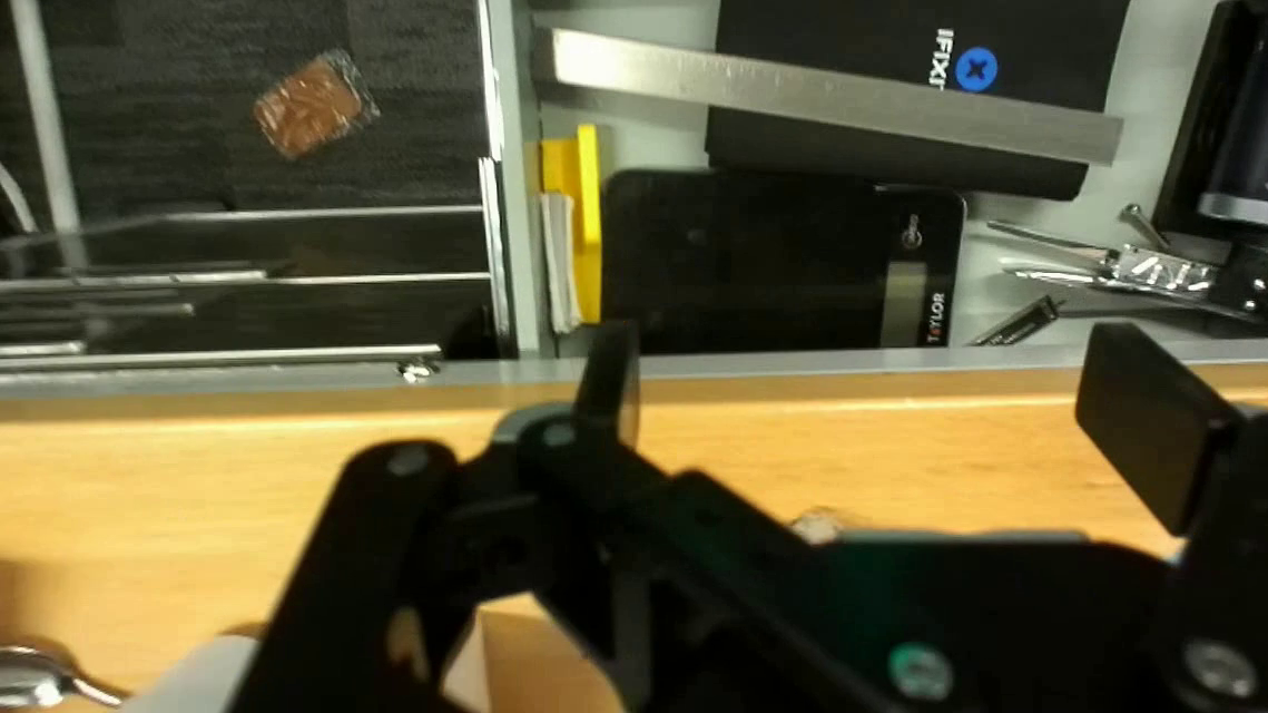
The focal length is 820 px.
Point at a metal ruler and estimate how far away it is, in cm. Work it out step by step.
Pixel: (581, 59)
Edge pixels: (536, 52), (1118, 141)
Apparent size = sqrt((1118 - 536)^2 + (141 - 52)^2) = 589 px
Real size ≈ 31.3 cm
Depth = focal length * real size / apparent size = 820 * 31.3 / 589 = 43.6 cm
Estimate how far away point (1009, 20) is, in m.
0.433
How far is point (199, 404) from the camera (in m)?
0.387
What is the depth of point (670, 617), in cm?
9.8
